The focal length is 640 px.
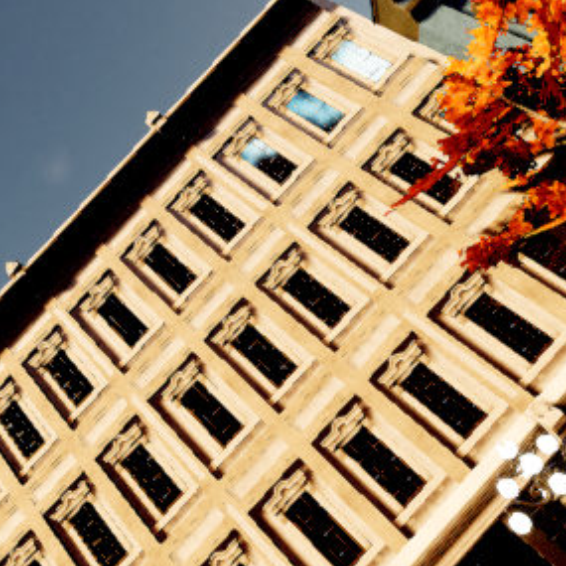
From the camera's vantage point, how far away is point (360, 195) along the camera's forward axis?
14.1 metres

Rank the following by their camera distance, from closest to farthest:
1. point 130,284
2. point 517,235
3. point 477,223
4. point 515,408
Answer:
point 517,235, point 515,408, point 477,223, point 130,284

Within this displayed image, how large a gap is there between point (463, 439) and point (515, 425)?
87cm

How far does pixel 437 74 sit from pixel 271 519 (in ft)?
32.4

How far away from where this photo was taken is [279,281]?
13797mm

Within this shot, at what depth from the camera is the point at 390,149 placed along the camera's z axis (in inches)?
559

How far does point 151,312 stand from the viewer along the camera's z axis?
1422 cm

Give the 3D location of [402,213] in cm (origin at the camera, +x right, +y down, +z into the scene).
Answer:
(231, -149, 1364)

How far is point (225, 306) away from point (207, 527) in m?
4.33

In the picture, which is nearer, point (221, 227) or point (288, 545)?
point (288, 545)

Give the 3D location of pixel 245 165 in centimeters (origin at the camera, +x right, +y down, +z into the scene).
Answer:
(-95, -280, 1489)

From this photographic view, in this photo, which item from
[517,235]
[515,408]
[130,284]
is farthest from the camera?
[130,284]

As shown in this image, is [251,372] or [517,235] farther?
[251,372]

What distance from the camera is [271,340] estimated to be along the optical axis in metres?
13.5

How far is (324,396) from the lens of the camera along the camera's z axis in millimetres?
12831

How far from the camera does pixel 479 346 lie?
12.7 m

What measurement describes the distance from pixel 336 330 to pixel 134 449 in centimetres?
489

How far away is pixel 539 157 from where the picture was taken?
13.5 metres

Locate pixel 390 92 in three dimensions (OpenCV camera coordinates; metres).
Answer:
(2.27, -4.29, 14.54)

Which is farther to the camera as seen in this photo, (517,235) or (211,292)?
(211,292)

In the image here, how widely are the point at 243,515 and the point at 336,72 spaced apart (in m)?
9.97

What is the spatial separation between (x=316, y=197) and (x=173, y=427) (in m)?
5.80

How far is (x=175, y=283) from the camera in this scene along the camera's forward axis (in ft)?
47.0
